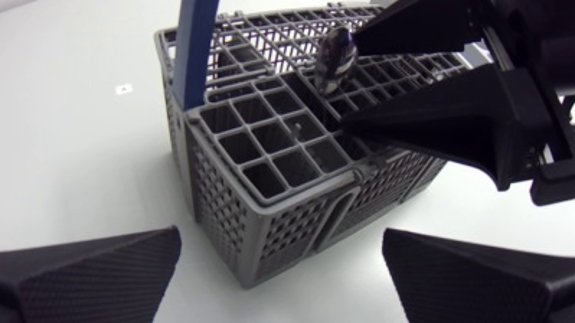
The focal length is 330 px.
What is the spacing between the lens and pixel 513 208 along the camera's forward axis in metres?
0.312

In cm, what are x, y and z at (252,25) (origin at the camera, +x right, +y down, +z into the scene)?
(-2.3, -9.2, 20.7)

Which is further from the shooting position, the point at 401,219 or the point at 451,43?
the point at 401,219

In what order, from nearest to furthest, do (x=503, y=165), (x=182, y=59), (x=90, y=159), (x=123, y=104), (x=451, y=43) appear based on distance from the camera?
(x=503, y=165), (x=182, y=59), (x=451, y=43), (x=90, y=159), (x=123, y=104)

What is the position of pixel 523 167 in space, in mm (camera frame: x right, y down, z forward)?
(94, 3, 105)

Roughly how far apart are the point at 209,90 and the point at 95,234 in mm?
155

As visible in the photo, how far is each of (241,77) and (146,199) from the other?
0.461 ft

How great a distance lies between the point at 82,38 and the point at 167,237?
1.369 ft

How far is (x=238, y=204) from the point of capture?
5.56 inches

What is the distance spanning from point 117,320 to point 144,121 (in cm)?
26.2

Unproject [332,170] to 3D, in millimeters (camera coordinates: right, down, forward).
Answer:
(20, 4, 147)

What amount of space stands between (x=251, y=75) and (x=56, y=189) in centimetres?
20.2

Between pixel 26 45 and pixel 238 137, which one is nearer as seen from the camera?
pixel 238 137

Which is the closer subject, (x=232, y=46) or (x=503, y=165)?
(x=503, y=165)

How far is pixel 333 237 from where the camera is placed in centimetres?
23.2

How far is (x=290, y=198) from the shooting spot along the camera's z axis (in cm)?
13.4

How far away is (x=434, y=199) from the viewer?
0.299 m

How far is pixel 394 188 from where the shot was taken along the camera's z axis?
0.717 ft

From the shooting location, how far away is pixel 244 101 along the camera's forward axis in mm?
156

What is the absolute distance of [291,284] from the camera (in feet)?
0.739

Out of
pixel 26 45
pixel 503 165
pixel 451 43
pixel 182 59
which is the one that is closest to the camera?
pixel 503 165

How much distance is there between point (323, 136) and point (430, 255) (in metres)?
0.086

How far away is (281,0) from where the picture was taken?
0.520 metres
